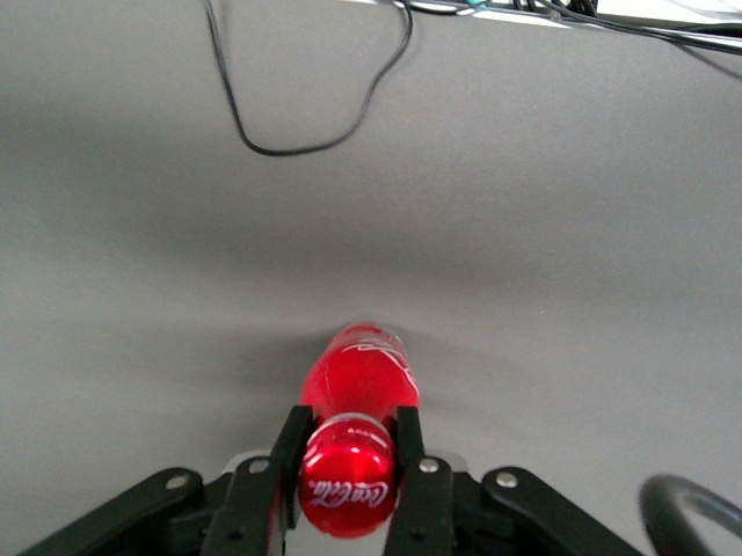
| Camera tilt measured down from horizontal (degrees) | 88 |
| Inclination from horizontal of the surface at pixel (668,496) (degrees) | 11 |
